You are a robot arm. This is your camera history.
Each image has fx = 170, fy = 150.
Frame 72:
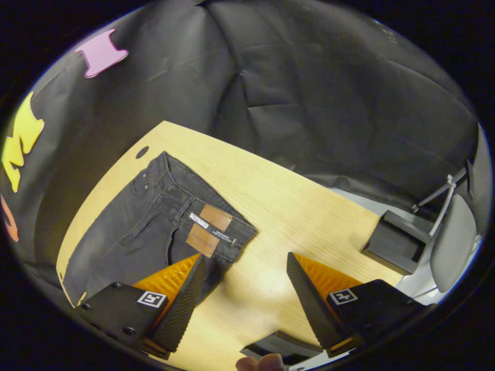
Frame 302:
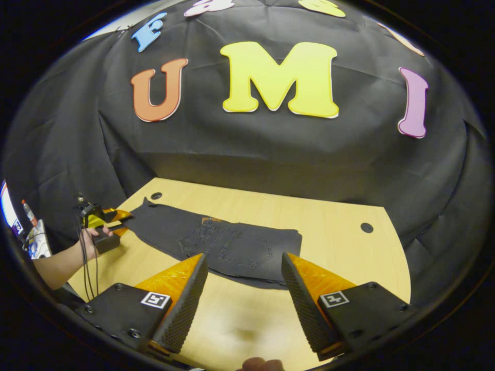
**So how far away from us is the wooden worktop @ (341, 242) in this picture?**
42.5 cm.

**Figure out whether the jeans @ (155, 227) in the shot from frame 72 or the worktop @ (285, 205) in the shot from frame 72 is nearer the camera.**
The worktop.

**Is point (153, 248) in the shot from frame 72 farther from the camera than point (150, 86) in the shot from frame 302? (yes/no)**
No.

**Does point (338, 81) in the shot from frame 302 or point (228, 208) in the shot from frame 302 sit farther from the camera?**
Point (228, 208) in the shot from frame 302.

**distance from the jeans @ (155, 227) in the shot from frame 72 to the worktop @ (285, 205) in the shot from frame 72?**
20.4 cm.

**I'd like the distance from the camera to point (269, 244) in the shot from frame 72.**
16.9 cm.

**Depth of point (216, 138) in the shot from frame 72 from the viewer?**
73.8 cm.

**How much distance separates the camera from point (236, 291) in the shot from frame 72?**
14.5 cm.

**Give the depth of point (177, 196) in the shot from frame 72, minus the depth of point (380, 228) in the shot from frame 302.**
-19.0 cm.

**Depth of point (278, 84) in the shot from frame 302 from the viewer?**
40.5 cm.

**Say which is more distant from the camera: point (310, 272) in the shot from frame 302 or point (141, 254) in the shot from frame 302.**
Point (141, 254) in the shot from frame 302.

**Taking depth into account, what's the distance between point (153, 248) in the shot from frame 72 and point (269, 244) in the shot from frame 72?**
17.8 cm.

